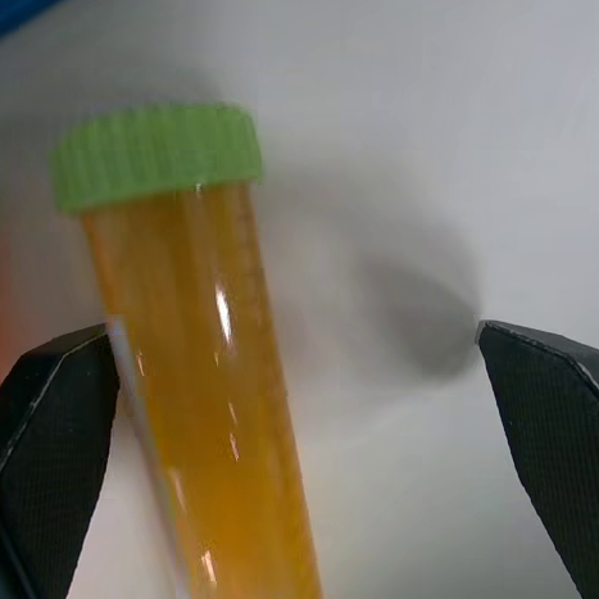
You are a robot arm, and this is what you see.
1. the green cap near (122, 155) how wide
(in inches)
0.5 in
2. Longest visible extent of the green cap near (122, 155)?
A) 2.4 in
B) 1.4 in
B)
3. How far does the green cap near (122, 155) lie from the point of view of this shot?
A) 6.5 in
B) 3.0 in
B)
